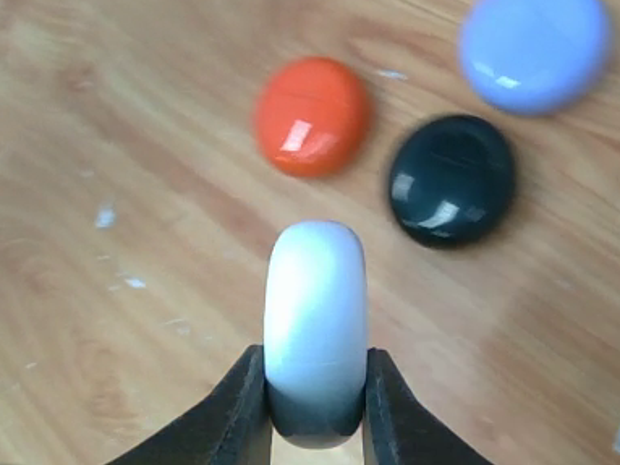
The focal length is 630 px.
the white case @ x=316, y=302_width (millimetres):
19
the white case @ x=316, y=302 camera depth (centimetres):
12.0
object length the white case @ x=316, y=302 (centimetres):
4.5
